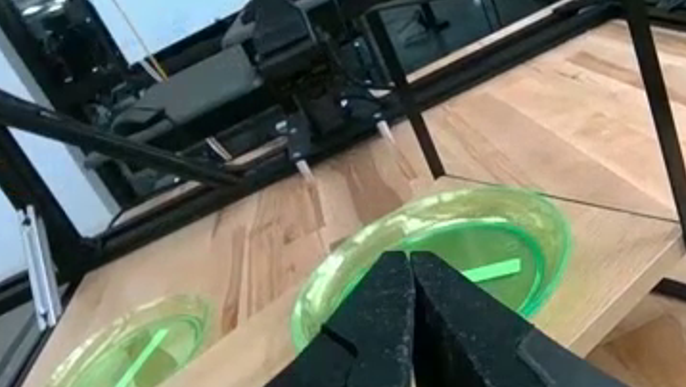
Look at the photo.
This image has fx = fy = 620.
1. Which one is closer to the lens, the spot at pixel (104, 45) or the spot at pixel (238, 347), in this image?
The spot at pixel (238, 347)
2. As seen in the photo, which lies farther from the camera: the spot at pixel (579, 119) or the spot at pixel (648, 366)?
The spot at pixel (579, 119)
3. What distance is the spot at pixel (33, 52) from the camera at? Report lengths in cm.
Roughly 336.7 centimetres
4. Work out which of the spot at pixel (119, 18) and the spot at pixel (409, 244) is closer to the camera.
The spot at pixel (409, 244)
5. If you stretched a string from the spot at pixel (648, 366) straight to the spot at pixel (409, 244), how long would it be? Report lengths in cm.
Roughly 15.3 centimetres
